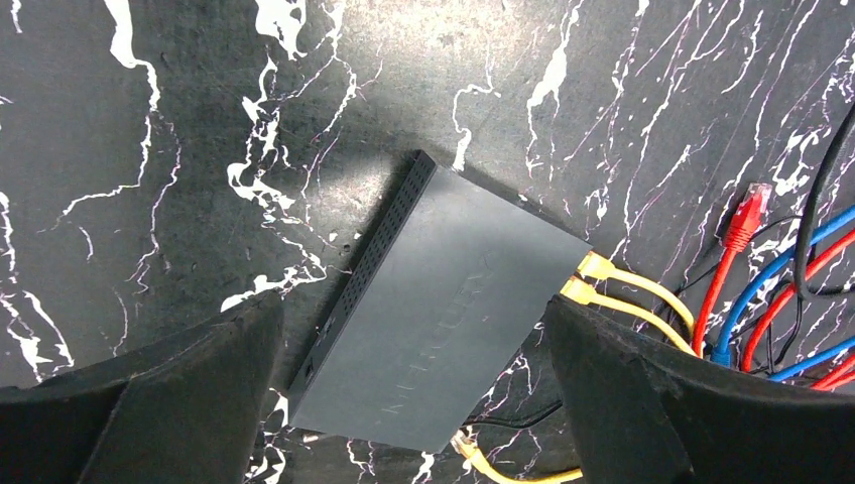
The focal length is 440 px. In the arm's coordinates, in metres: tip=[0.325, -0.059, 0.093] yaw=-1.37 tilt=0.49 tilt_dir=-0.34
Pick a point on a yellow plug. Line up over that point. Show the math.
Yellow plug: at (595, 267)
Where the gripper would land: (377, 221)
Error right in the picture ≈ 0.120 m
Error up in the picture ≈ -0.037 m
Picture right, in the arm's axes = (cos(yaw), sin(yaw)) = (cos(-1.37), sin(-1.37)) = (0.199, -0.980)
Picture up, in the arm's axes = (-sin(yaw), cos(yaw)) = (0.980, 0.199)
Move = error right × picture right + error up × picture up = 0.120 × (0.199, -0.980) + (-0.037) × (0.980, 0.199) = (-0.012, -0.125) m
Target = tip + move = (0.325, -0.059) + (-0.012, -0.125) = (0.313, -0.184) m
Length of the move = √((-0.012)² + (-0.125)²) = 0.126 m
Lined up already (within 0.02 m)? 0.126 ≥ 0.02, so no
